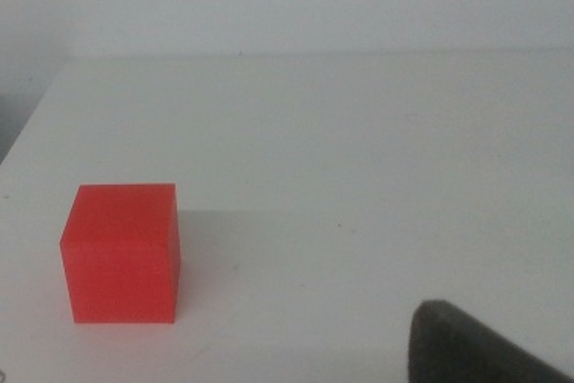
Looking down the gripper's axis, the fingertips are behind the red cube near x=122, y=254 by 7.2 inches.
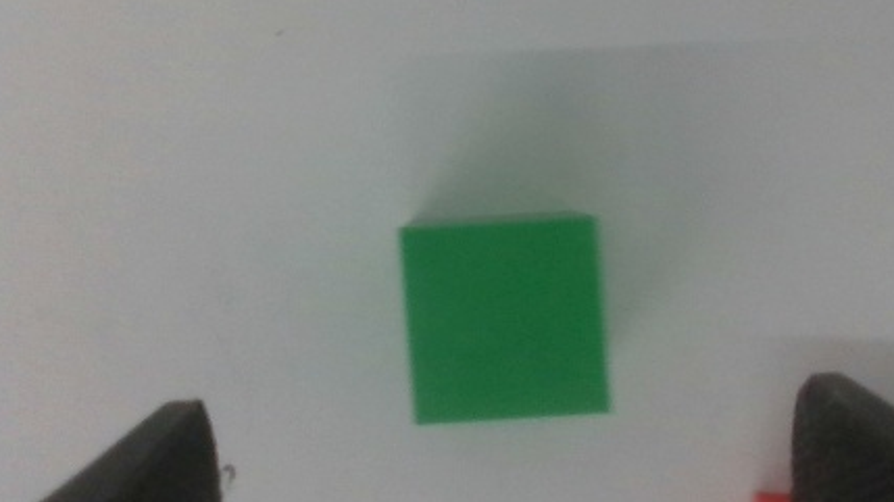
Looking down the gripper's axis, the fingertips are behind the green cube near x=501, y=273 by 4.3 inches.
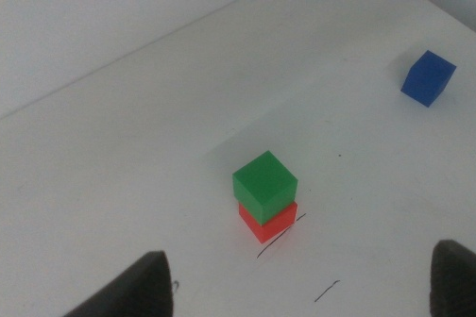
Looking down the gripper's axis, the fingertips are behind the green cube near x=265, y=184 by 11.4 inches.
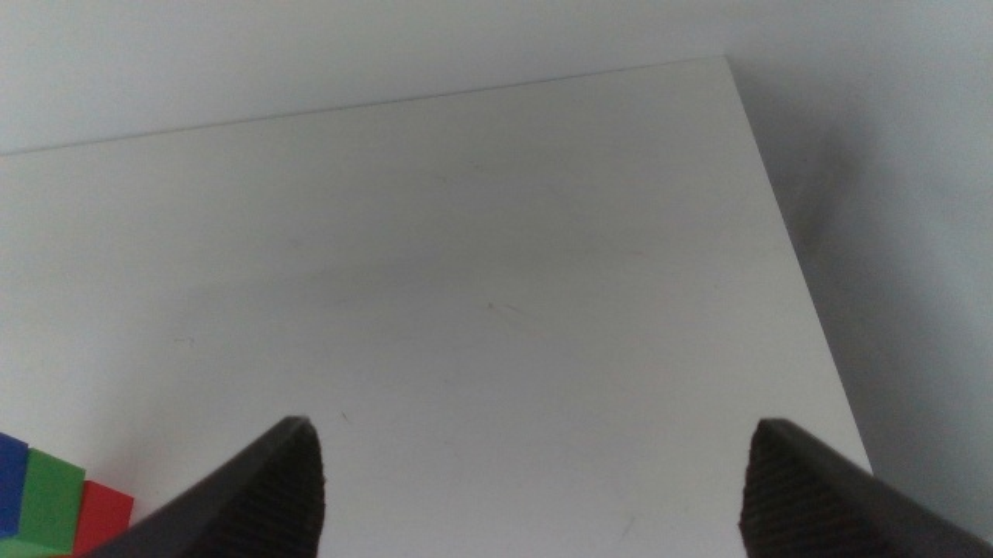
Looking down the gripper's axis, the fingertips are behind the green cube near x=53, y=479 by 9.0 inches.
